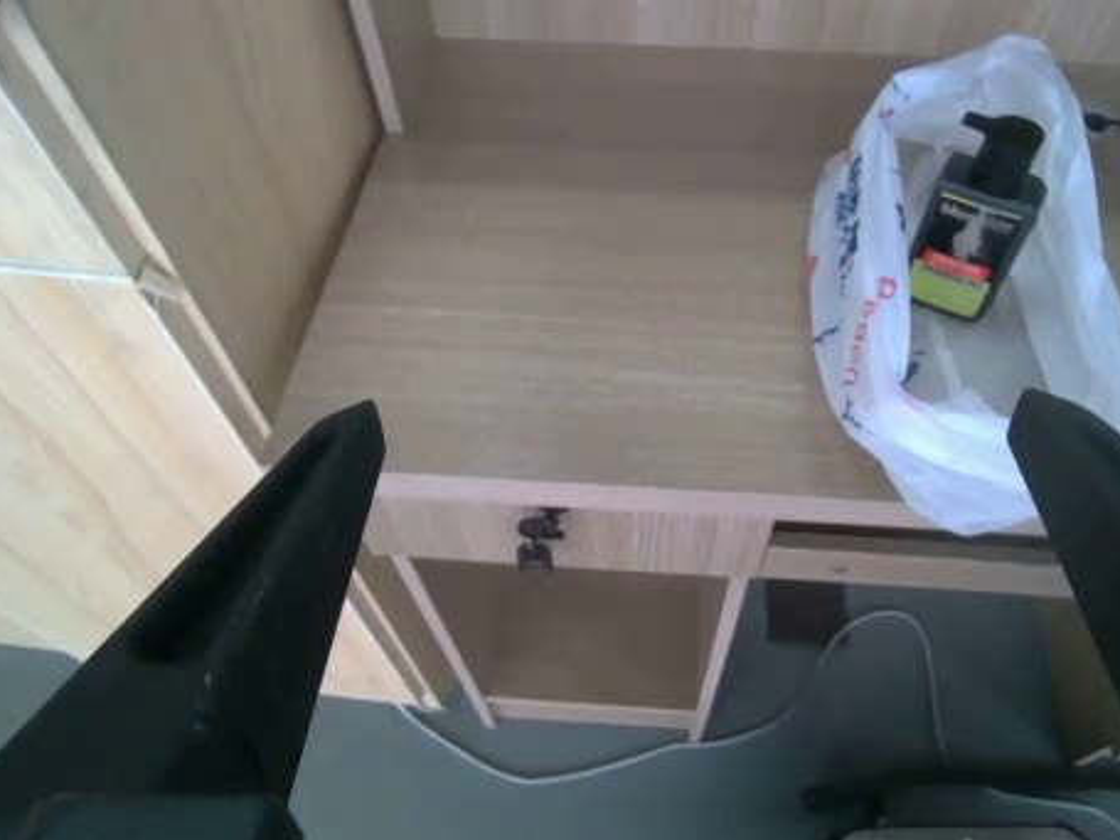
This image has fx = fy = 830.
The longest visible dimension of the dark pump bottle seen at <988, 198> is 12.8 cm.
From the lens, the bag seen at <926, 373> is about 53.3 cm away.
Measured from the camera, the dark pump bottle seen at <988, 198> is 48.2 cm away.
